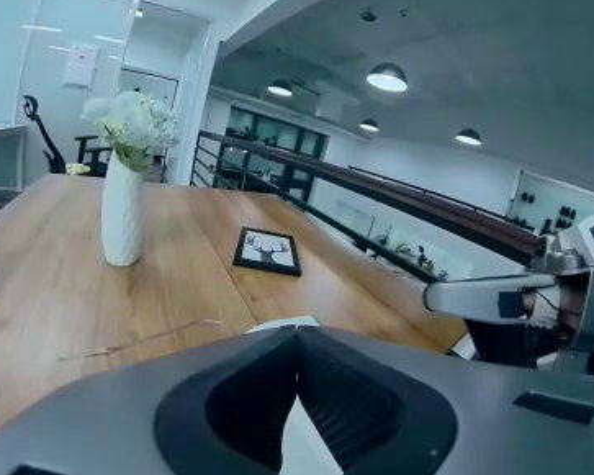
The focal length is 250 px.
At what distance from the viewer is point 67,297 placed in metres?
0.288

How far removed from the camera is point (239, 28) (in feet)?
6.872

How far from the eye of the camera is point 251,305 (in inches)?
16.59

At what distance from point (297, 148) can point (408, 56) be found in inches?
118.93

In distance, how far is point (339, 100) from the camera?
5118 millimetres

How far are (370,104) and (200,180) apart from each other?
4.206m

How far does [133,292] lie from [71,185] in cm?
61.1

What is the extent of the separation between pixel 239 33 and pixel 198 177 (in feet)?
6.242

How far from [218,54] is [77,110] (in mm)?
2093

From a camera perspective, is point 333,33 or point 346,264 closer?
point 346,264

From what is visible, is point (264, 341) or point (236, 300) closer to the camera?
point (264, 341)

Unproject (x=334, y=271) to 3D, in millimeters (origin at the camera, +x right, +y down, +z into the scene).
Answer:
(96, 86, 629)

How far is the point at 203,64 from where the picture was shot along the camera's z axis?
2.533 m

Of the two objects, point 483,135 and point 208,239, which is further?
point 483,135

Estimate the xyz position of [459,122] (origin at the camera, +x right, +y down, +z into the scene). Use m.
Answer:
(3.260, -2.232, 4.103)

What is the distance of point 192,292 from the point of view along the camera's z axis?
0.405 meters

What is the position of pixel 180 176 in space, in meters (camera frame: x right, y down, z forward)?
(-1.557, -0.803, 3.043)

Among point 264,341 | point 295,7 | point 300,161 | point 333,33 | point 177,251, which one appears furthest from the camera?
point 333,33

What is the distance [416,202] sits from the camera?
0.752 m

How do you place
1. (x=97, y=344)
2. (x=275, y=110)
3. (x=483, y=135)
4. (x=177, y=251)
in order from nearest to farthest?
(x=97, y=344) → (x=177, y=251) → (x=483, y=135) → (x=275, y=110)

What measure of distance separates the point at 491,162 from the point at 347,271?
5.364 meters

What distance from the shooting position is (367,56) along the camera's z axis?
363.8cm

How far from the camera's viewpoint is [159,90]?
3249mm
